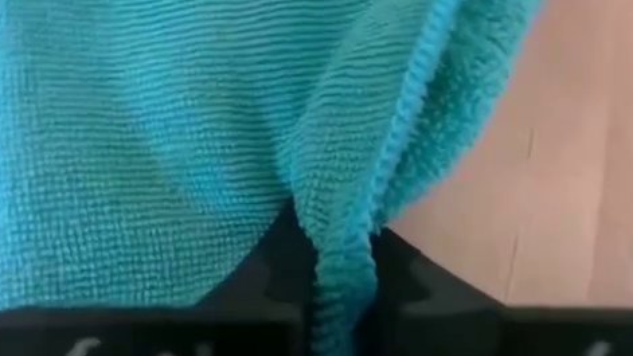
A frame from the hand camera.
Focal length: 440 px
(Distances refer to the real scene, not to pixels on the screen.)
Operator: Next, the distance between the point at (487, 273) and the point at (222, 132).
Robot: around 6.5 cm
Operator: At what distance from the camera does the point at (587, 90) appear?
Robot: around 9.5 cm
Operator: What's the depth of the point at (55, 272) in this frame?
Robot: around 9.2 cm
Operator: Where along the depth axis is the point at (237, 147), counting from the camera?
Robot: around 10.0 cm
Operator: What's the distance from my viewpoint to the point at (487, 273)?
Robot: around 9.3 cm
